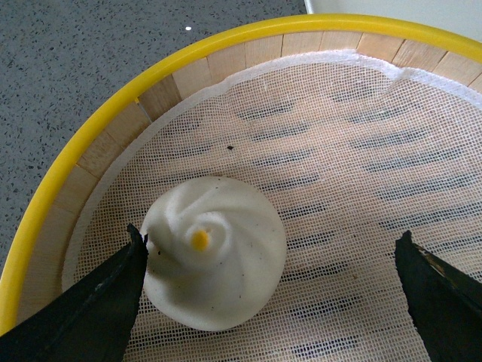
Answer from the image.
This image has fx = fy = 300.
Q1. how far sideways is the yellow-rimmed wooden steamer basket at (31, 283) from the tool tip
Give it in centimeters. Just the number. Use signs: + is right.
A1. -7.9

